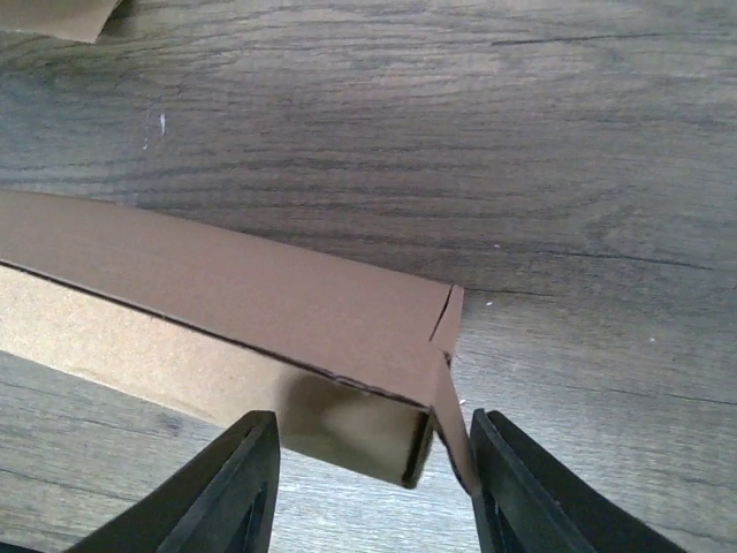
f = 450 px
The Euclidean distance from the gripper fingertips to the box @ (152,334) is 0.055 m.
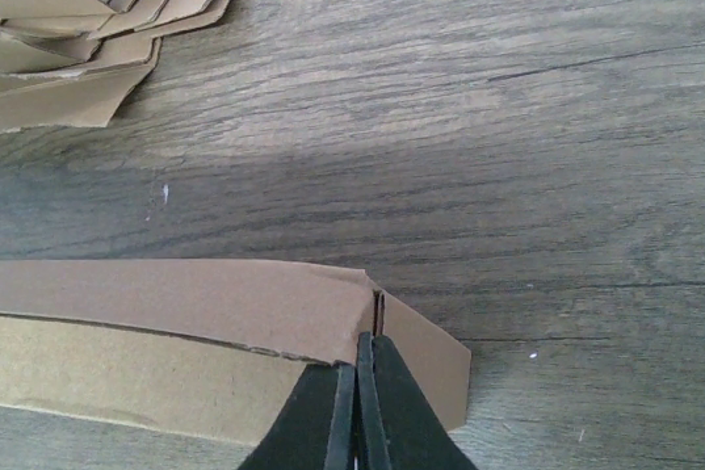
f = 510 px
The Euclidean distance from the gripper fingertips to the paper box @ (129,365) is 0.052 m.
